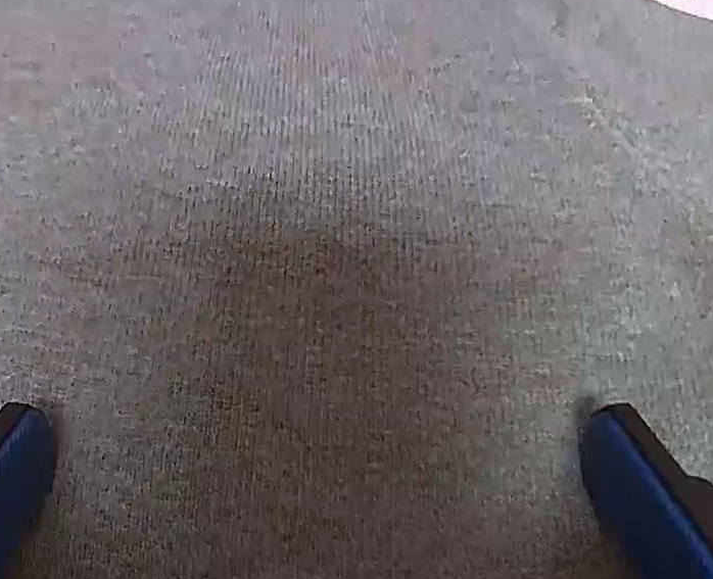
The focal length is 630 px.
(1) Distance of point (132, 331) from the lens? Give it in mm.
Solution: It's about 119 mm away.
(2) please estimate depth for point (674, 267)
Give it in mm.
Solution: Around 136 mm.
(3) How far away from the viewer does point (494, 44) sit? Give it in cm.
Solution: The camera is 18.6 cm from point (494, 44).
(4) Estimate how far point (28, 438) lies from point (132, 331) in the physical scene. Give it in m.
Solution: Approximately 0.032 m.
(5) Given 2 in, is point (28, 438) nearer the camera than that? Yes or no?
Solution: No.
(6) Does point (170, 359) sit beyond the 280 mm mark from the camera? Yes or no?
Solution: No.
